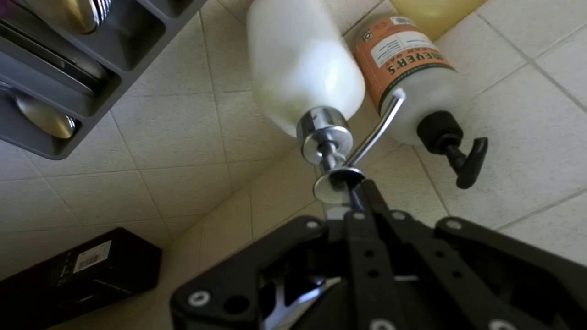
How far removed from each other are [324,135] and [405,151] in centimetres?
15.3

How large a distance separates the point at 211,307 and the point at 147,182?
1.278ft

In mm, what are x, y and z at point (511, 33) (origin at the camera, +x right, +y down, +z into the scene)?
(182, -113, 285)

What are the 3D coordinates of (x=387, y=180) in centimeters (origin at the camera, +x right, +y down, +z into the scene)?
(8.4, 1.3, 30.8)

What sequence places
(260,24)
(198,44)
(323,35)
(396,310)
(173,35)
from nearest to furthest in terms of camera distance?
(396,310), (323,35), (260,24), (173,35), (198,44)

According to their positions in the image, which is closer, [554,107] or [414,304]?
[414,304]

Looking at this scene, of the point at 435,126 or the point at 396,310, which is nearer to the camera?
the point at 396,310

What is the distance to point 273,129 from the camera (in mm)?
397

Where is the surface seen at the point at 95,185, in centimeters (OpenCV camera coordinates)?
(-25.1, 2.4, 42.2)

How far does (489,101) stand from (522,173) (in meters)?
0.069

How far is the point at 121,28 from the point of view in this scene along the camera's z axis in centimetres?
28.2

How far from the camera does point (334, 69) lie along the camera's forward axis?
20.1 cm

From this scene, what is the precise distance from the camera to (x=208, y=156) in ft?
1.360

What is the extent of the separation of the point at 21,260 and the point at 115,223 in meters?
0.173

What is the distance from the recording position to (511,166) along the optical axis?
0.787ft

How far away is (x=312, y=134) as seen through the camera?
0.594ft

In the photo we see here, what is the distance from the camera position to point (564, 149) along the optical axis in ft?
0.729

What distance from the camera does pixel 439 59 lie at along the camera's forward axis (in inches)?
9.99

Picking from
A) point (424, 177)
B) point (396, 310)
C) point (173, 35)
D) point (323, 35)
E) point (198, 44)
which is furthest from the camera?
point (198, 44)

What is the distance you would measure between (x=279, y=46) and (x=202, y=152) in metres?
0.232

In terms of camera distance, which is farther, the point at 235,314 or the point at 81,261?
the point at 81,261

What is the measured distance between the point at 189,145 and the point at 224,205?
117 millimetres

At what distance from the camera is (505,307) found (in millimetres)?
75
